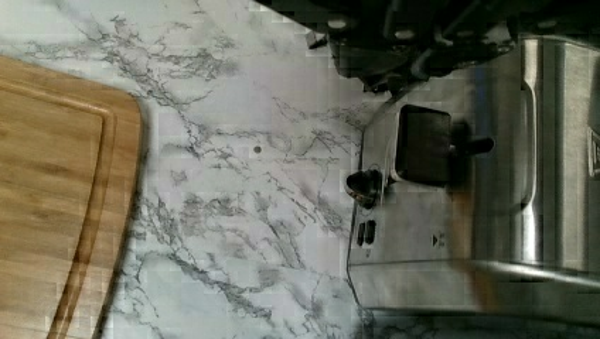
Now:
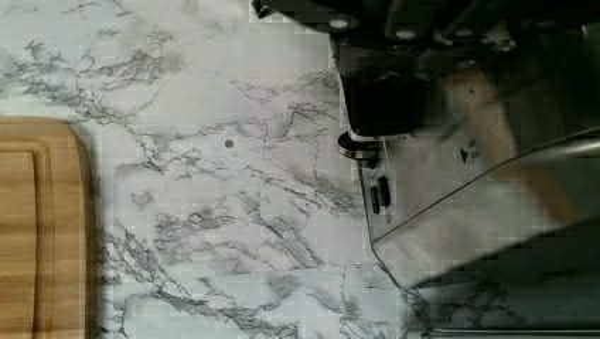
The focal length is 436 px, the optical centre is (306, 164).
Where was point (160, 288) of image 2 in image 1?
[175, 252]
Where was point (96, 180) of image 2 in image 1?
[145, 150]
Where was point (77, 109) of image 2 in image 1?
[142, 86]
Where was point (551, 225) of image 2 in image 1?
[478, 309]
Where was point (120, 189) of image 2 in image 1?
[163, 164]
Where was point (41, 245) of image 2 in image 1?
[94, 195]
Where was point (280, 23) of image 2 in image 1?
[323, 57]
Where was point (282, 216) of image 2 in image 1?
[283, 221]
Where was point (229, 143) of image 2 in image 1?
[258, 149]
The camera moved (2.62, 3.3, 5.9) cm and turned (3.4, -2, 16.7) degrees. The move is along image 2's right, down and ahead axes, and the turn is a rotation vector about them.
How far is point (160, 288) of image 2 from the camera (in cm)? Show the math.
In image 1: (175, 252)
Lens distortion: small
With the camera's turn undone = (175, 252) rotated by (-3.4, 2, -16.7) degrees = (224, 310)
Shift in x = 224 - 160 = 64 px
Pixels from centre = 224 - 306 = -82 px
Depth = (focal length * move right - pixels from centre * move ahead) / shift = (436 * 2.62 - (-82) * 5.9) / 64 = (1142.32 - (-483.8)) / 64 = 1626.12 / 64 = 25.4 cm
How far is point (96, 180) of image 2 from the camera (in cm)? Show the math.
In image 1: (145, 150)
Lens distortion: small
With the camera's turn undone = (145, 150) rotated by (-3.4, 2, -16.7) degrees = (168, 220)
Shift in x = 168 - 96 = 72 px
Pixels from centre = 168 - 306 = -138 px
Depth = (focal length * move right - pixels from centre * move ahead) / shift = (436 * 2.62 - (-138) * 5.9) / 72 = (1142.32 - (-814.2)) / 72 = 1956.52 / 72 = 27.2 cm
